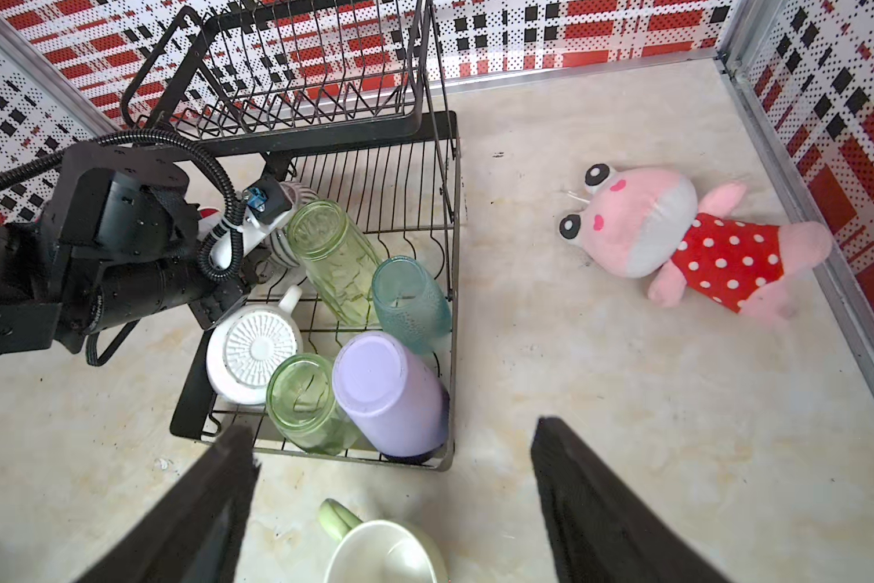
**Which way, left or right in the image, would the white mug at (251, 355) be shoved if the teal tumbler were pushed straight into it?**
left

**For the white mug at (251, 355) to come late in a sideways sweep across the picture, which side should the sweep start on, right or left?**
right

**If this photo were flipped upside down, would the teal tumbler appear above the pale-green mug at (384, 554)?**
no

